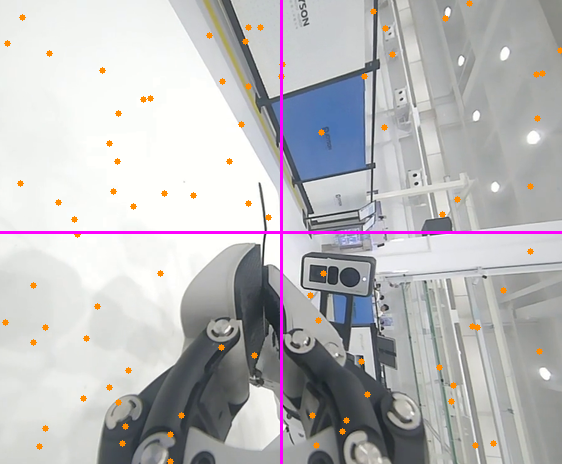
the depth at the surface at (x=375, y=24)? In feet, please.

It's about 6.8 ft away.

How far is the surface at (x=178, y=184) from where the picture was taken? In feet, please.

Somewhere near 1.1 ft.

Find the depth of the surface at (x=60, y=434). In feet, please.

Roughly 0.5 ft from the viewpoint.

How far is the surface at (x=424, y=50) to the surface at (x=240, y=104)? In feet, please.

The distance is about 18.1 ft.

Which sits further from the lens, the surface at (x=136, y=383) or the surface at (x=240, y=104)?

It would be the surface at (x=240, y=104).

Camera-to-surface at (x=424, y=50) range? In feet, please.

About 19.8 ft.

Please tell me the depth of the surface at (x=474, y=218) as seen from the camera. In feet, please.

Roughly 16.7 ft from the viewpoint.

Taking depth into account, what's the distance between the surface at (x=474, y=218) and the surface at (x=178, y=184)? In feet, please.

About 19.2 ft apart.

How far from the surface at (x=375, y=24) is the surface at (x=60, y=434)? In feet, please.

roughly 8.4 ft

